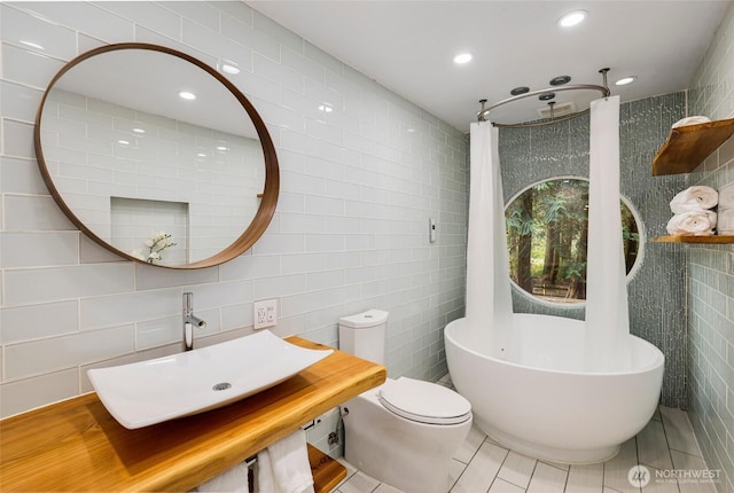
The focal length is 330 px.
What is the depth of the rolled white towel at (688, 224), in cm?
172.2
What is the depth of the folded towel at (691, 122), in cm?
159.6
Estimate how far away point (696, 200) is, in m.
1.759
